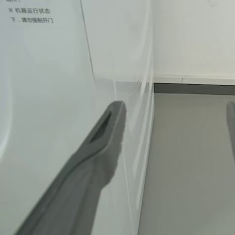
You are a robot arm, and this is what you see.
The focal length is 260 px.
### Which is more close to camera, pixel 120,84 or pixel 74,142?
Pixel 74,142

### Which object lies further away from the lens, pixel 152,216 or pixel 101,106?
Pixel 152,216

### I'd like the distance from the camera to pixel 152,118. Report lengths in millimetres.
789 mm

